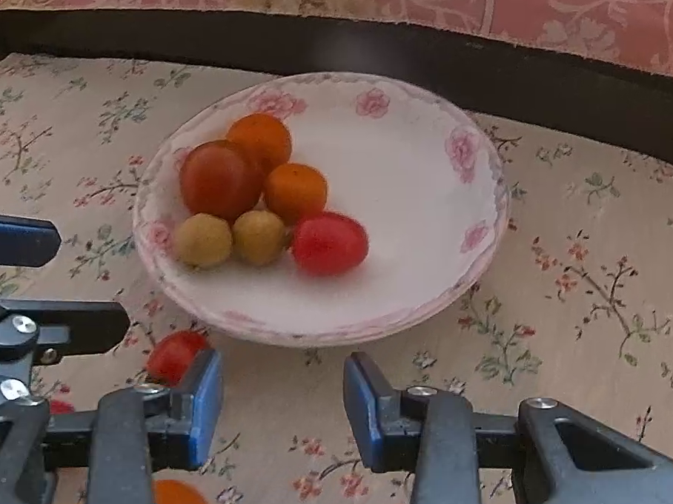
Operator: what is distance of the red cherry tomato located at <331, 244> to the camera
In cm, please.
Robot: Maybe 24.4 centimeters.
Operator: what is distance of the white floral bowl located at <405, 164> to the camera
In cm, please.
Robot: Maybe 29.6 centimeters.
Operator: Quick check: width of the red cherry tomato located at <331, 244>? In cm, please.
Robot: 3.5 centimeters, roughly.
